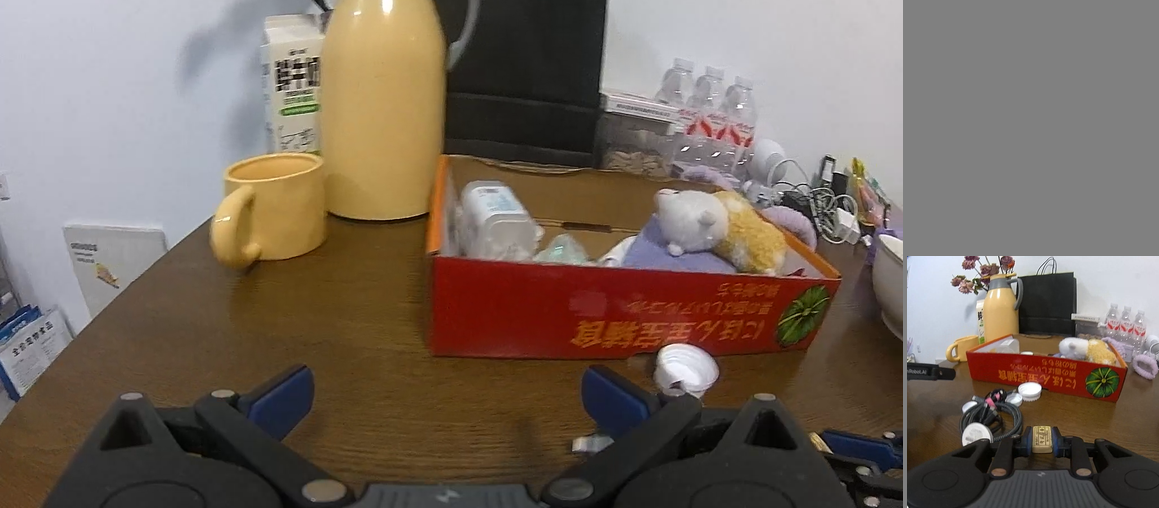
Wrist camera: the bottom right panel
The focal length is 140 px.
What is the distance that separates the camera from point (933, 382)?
338mm

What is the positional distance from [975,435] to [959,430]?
0.06m

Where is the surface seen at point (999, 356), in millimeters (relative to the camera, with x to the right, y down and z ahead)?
(-64, -50, 272)

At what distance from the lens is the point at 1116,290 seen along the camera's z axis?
466 millimetres

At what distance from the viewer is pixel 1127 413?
20.7cm

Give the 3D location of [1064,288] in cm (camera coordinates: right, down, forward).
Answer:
(11.2, -36.7, 46.5)

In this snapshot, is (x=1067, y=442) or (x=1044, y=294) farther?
(x=1044, y=294)

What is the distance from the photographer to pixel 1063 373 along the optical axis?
9.65 inches

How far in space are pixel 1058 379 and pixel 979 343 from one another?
52.3 cm

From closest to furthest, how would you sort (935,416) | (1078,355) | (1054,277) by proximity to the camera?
(935,416) < (1078,355) < (1054,277)

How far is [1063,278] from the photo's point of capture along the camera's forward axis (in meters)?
0.45

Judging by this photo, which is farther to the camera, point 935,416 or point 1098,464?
point 935,416

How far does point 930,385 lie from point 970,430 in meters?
0.28

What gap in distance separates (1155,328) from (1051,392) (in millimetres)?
621

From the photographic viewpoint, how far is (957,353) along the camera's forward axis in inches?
18.22

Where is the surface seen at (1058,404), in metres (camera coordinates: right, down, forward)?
(0.043, 0.038, 0.238)

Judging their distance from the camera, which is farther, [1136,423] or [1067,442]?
[1136,423]

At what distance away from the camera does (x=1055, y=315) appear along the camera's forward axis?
533 millimetres

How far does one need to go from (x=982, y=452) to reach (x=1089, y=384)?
0.693ft

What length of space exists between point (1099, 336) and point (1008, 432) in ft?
1.59

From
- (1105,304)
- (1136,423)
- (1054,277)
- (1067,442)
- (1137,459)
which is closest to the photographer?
(1137,459)

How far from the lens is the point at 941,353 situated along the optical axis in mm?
1092

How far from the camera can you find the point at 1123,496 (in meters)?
0.03
